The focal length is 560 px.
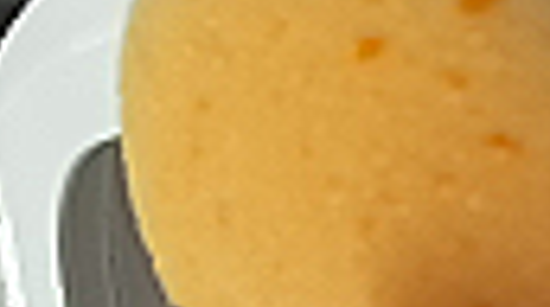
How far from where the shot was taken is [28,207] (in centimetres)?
39.3

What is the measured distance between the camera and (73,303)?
1.263 feet

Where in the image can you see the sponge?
(470, 150)

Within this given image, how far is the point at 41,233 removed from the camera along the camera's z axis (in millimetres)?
390

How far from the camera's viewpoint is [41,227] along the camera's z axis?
38.9 centimetres

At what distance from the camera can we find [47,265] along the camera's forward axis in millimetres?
387
